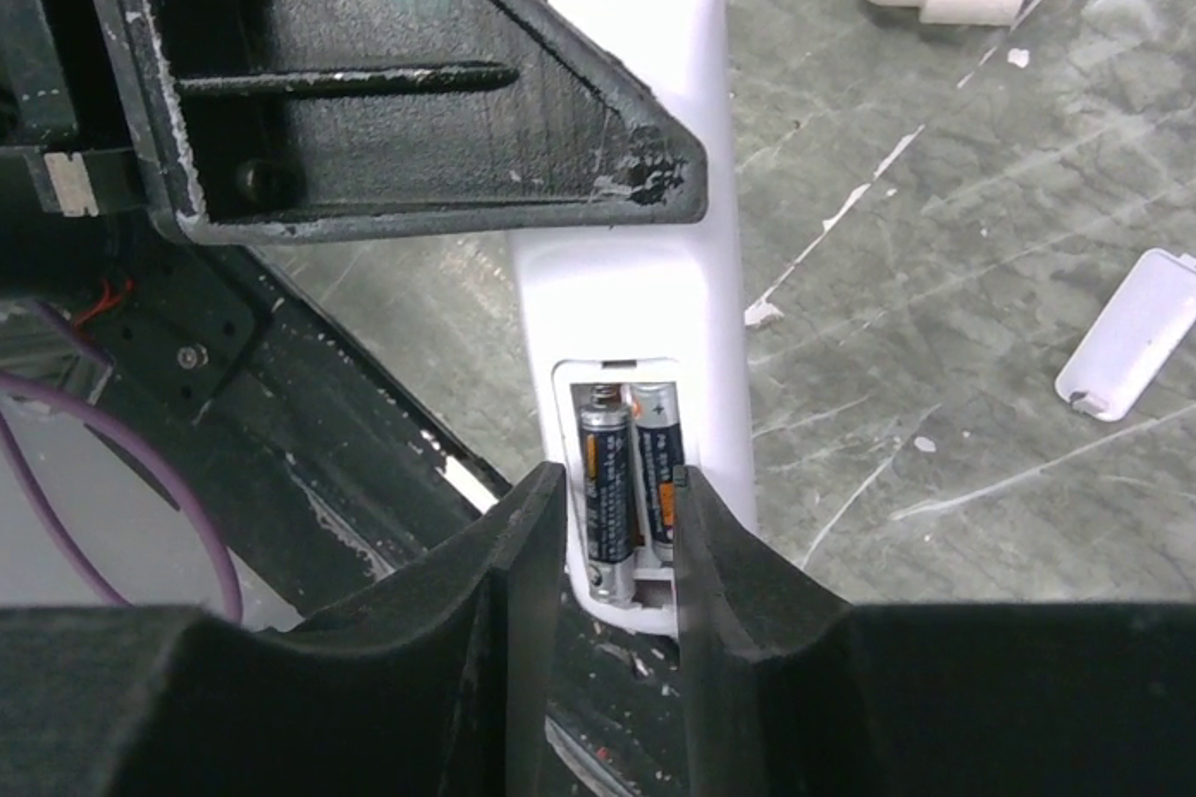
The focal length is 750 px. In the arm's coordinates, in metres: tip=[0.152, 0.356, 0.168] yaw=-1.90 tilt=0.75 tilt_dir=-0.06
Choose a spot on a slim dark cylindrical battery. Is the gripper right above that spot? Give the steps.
Slim dark cylindrical battery: at (601, 417)
Where the gripper would land: (616, 472)
Gap right in the picture ≈ -0.002 m
Gap up in the picture ≈ 0.012 m
Picture right, in the arm's axes = (cos(yaw), sin(yaw)) = (cos(-1.90), sin(-1.90)) = (-0.323, -0.946)
Picture up, in the arm's axes = (-sin(yaw), cos(yaw)) = (0.946, -0.323)
Move = gap right × picture right + gap up × picture up = -0.002 × (-0.323, -0.946) + 0.012 × (0.946, -0.323) = (0.012, -0.002) m
New position = tip + move = (0.152, 0.356) + (0.012, -0.002) = (0.164, 0.354) m
Distance to move = √(0.012² + (-0.002)²) = 0.012 m
Lined up (within 0.02 m)? 0.012 < 0.02, so yes
